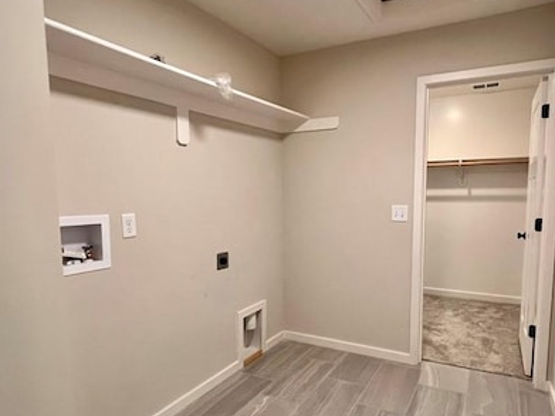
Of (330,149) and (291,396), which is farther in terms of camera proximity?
(330,149)

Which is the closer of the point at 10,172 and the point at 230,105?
the point at 10,172

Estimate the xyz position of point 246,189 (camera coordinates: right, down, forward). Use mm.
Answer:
(-207, -122, 2675)

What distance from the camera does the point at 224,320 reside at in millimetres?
2488

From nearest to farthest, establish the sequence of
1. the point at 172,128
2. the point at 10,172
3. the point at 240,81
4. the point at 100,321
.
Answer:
the point at 10,172 → the point at 100,321 → the point at 172,128 → the point at 240,81

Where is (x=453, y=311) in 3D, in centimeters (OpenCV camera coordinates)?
(198, 116, 369)

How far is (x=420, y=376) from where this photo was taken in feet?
7.71

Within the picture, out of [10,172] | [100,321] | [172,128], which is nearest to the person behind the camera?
[10,172]

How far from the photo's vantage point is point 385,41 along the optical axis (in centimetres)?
259

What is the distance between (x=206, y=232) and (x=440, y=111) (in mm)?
3339

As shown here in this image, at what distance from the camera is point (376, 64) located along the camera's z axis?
2627 mm

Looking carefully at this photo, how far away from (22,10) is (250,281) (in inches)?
83.9

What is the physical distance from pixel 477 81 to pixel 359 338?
208 cm

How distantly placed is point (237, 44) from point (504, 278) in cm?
375

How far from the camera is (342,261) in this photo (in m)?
2.84

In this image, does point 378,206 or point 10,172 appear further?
point 378,206

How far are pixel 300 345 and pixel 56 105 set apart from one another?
2395mm

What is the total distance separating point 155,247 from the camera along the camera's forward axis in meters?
2.02

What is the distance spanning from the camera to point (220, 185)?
2.45m

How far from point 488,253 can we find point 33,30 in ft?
14.6

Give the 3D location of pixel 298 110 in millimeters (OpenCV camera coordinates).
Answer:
(200, -786, 2971)

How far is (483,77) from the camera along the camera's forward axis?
226cm

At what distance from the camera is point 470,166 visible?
4.04 metres
